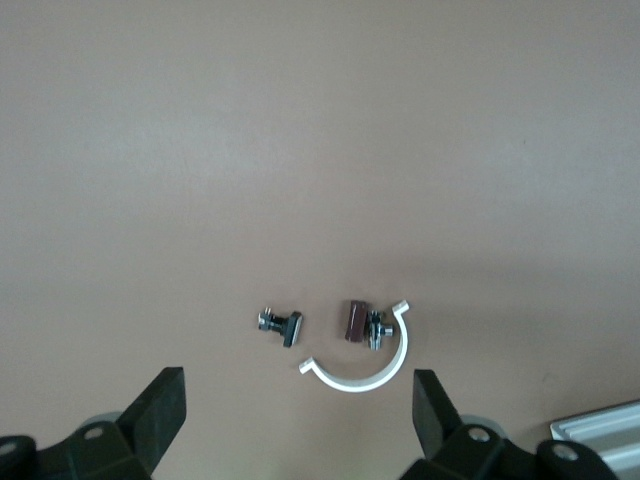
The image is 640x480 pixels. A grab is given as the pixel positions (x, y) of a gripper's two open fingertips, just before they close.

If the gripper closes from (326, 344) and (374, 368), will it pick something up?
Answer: No

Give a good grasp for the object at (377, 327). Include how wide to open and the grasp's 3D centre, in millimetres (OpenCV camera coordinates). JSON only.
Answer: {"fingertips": [[363, 296], [363, 350]], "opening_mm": 88, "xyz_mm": [63, 126, 612]}

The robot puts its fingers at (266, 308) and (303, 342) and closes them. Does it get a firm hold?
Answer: No

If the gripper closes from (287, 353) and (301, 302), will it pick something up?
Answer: Yes

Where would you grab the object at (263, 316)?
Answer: [[277, 348], [293, 302]]

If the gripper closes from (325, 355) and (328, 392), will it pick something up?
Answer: No

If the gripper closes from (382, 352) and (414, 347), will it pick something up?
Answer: Yes

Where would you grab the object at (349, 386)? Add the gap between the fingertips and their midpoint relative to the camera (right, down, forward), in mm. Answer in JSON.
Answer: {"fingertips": [[370, 364], [389, 386]], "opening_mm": 50, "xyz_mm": [92, 212, 625]}

